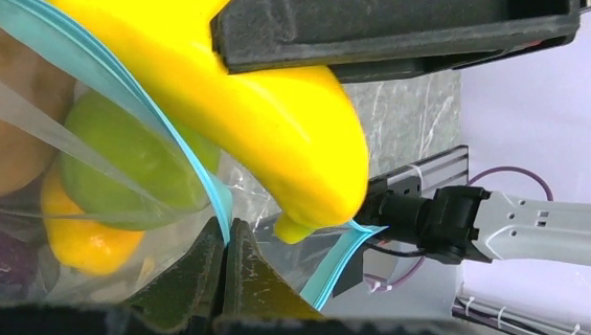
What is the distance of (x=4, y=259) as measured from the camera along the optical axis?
23.3cm

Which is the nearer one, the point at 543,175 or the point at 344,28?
the point at 344,28

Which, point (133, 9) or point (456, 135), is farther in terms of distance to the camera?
point (456, 135)

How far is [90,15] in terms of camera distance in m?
0.104

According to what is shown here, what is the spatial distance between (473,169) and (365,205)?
0.333m

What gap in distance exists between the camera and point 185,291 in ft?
0.275

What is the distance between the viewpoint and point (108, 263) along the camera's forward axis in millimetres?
229

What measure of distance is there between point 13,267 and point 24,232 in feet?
0.088

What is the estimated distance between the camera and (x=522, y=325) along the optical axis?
2.622 ft

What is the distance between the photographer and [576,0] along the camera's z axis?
4.25 inches

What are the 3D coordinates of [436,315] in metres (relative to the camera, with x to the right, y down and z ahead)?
(0.244, 0.259, 0.810)

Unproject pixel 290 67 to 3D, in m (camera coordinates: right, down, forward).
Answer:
(-0.002, -0.024, 0.112)

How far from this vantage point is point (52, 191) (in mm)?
216

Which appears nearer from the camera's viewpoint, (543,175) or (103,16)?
(103,16)

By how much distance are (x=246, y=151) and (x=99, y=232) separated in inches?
5.60

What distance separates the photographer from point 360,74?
154 millimetres

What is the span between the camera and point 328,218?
12.8cm

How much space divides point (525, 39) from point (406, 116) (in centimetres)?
56.8

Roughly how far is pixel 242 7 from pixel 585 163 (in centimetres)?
75.9

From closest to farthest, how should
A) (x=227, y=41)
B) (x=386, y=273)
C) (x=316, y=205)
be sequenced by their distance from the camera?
1. (x=227, y=41)
2. (x=316, y=205)
3. (x=386, y=273)

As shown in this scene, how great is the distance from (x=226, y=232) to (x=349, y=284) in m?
0.494

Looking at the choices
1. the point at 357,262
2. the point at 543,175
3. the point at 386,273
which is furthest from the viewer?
the point at 543,175

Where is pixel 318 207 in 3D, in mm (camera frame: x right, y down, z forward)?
(6, 11, 125)
